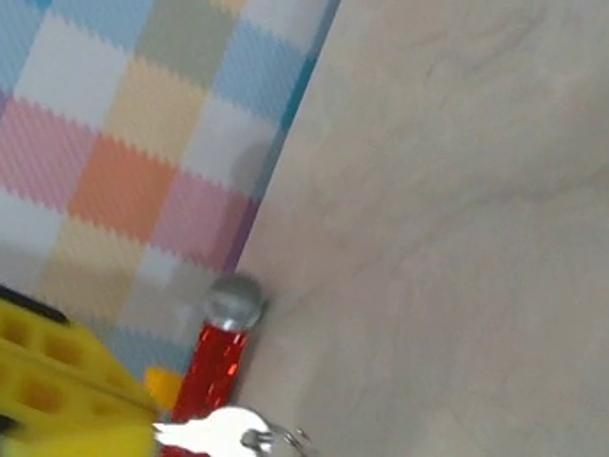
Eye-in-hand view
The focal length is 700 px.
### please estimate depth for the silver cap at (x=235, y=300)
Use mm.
562 millimetres

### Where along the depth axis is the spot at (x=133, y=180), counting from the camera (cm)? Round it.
71 centimetres

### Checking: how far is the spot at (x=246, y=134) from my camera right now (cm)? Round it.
76 centimetres

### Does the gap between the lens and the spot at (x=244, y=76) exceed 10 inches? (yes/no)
yes

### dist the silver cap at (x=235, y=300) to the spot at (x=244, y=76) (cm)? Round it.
29 centimetres

